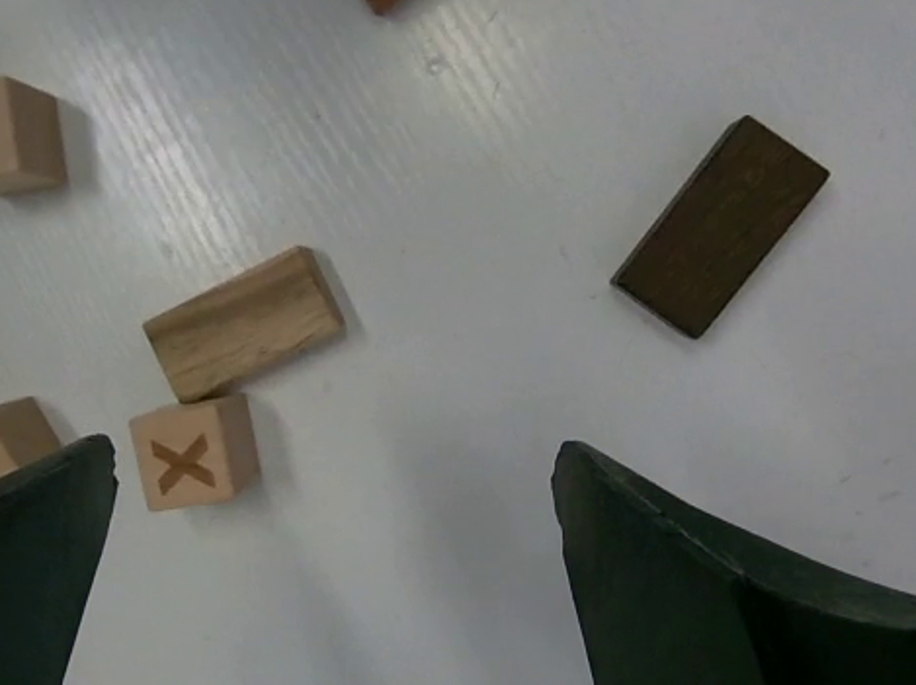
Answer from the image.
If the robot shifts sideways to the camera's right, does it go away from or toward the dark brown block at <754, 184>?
toward
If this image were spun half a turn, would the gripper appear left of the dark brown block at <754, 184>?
no
